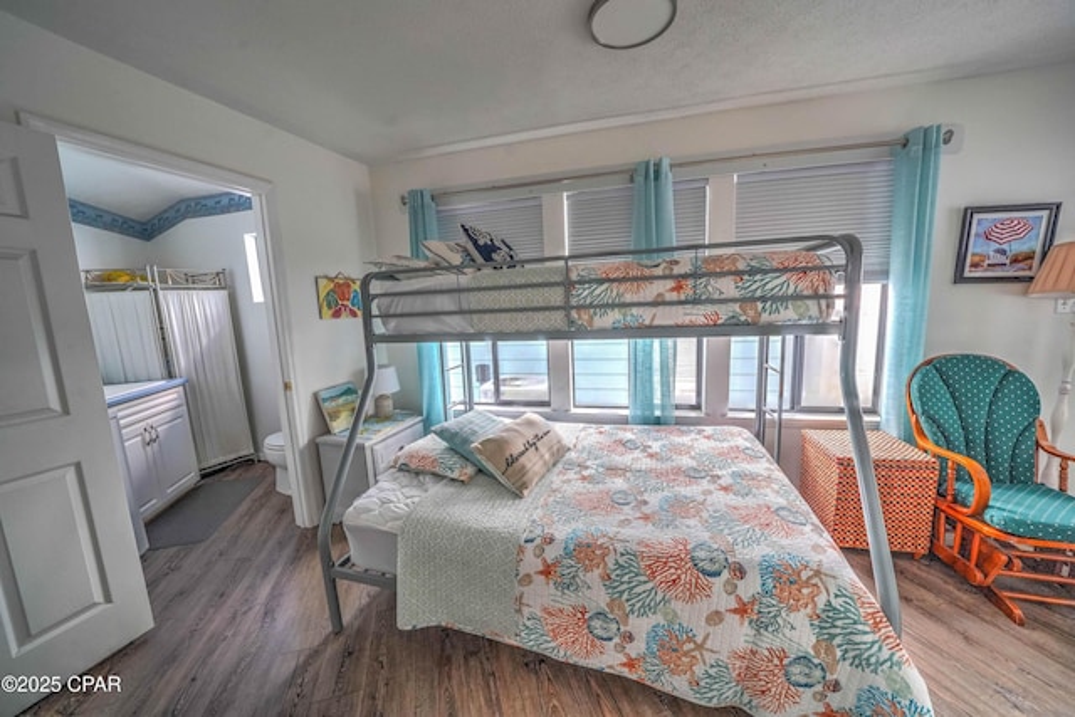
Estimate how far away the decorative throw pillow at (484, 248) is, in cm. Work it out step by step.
Endpoints: (463, 234), (516, 255)
True size ≈ 31.3 cm
Size in pixels = √((516 - 463)² + (255 - 234)²) = 57 px
Focal length ≈ 370 px
Depth = focal length × true size / size in pixels = 370 × 31.3 / 57 = 203.2 cm
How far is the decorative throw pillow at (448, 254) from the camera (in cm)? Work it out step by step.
Endpoints: (423, 250), (472, 256)
True size ≈ 24.8 cm
Size in pixels = √((472 - 423)² + (256 - 250)²) = 49 px
Depth = focal length × true size / size in pixels = 370 × 24.8 / 49 = 187.3 cm
